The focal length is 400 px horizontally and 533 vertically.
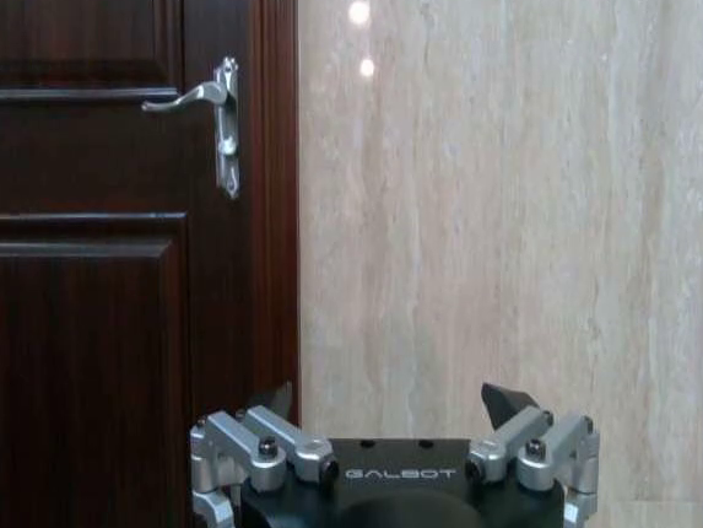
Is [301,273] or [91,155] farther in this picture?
[91,155]

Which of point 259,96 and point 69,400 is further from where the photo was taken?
point 69,400

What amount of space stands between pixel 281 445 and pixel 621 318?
1.536 feet

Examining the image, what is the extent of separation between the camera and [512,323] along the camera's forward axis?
1.528ft

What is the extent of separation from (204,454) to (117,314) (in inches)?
21.17

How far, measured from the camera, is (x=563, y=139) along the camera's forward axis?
450 mm

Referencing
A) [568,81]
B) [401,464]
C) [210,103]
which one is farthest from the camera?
[210,103]

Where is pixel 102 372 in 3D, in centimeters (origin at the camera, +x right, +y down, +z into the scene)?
(-37.6, 12.3, 61.1)

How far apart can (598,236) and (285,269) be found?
1.205ft

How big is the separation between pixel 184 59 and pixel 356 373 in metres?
0.413

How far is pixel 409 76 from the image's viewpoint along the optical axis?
0.460 metres

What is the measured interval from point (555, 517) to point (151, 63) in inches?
25.15

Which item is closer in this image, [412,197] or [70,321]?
[412,197]

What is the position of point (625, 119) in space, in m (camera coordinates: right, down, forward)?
(0.317, -0.125, 0.443)

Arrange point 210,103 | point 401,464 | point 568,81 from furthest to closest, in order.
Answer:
point 210,103 → point 568,81 → point 401,464

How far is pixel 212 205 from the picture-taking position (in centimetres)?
58.4

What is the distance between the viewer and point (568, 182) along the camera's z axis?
0.452m

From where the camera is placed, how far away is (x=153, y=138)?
1.915ft

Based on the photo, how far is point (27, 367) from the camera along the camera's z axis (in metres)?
0.618

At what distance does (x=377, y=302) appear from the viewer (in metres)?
0.476

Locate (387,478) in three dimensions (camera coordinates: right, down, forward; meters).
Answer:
(0.012, 0.052, 0.127)

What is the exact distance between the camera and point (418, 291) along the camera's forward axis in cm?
47.2

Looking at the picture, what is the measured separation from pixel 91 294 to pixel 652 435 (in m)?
0.773
